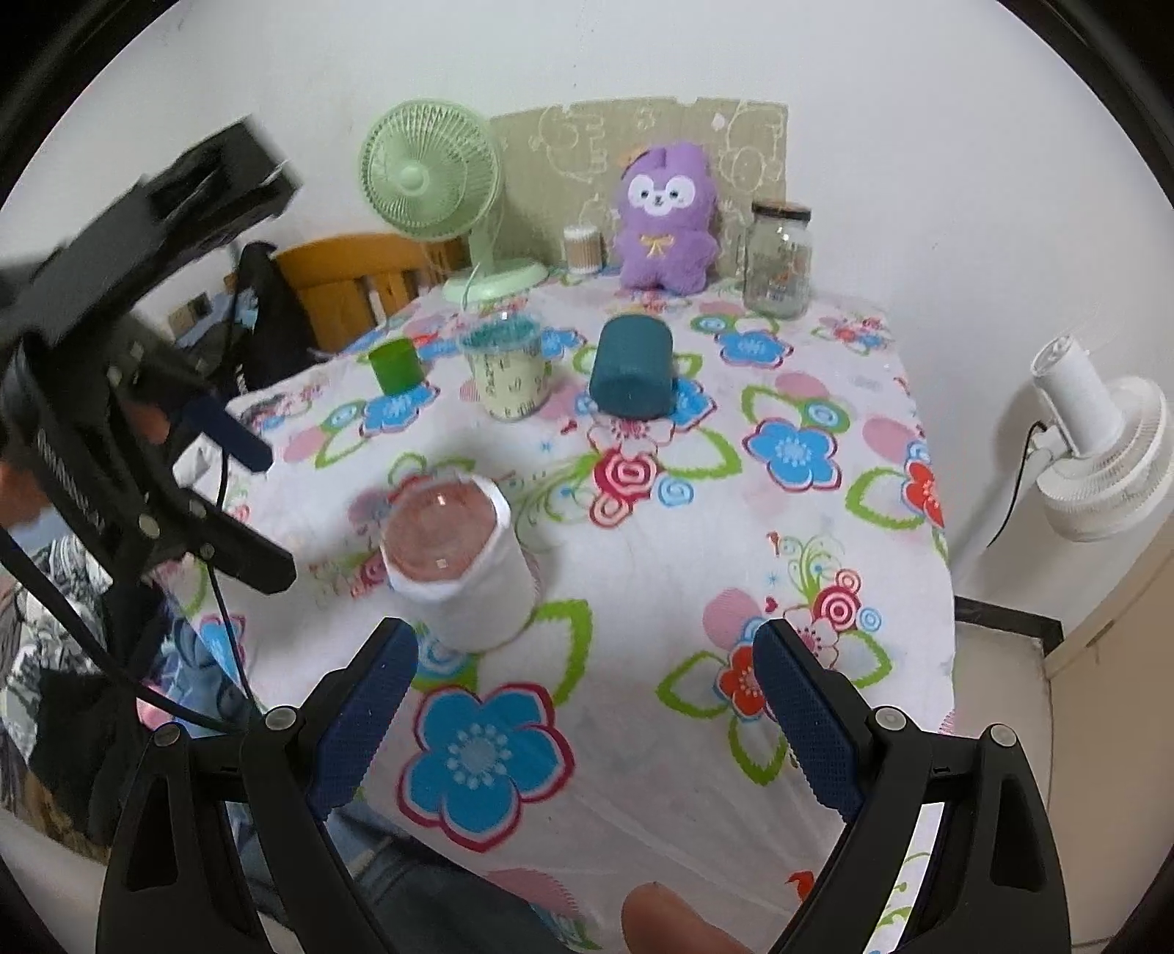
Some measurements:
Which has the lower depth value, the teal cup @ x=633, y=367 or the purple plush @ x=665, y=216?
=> teal cup
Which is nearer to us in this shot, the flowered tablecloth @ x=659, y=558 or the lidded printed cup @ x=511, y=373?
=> flowered tablecloth
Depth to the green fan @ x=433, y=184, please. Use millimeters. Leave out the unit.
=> 456
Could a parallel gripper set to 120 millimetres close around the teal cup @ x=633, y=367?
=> yep
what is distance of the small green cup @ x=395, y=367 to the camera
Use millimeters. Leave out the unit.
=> 426
